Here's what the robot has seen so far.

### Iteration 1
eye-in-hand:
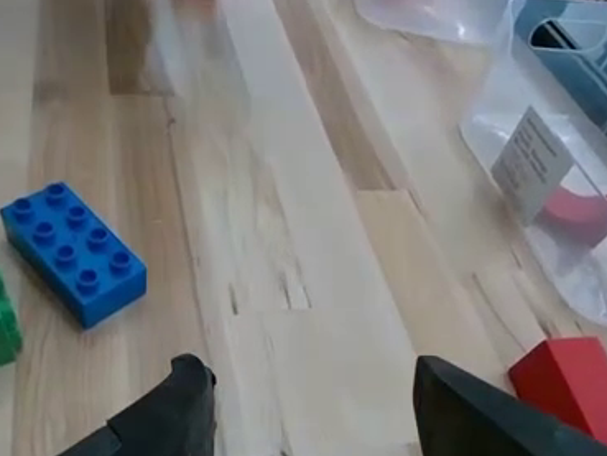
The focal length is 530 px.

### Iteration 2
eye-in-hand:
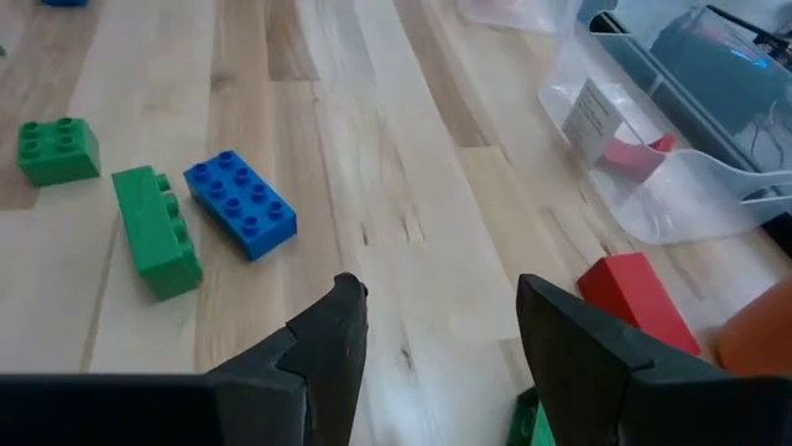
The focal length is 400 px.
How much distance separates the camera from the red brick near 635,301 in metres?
0.215 meters

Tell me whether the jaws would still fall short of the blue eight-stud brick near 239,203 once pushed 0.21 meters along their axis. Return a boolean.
false

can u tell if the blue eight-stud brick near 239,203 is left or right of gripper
left

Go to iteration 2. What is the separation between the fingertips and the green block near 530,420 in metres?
0.112 meters

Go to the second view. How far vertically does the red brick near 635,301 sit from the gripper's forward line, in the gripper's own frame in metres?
0.057 meters down

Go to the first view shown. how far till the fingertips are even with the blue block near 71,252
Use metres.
0.121 meters

